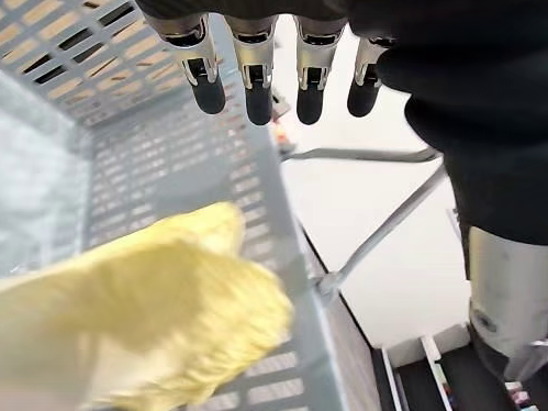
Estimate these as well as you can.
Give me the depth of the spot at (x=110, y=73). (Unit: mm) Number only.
299

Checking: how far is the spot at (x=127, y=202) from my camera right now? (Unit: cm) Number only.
29.4

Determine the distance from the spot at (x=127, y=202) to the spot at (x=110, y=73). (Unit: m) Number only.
0.115

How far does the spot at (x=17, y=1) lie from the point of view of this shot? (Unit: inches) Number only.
9.3

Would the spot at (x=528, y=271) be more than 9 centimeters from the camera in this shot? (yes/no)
yes

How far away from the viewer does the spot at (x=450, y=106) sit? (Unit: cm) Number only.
7.8

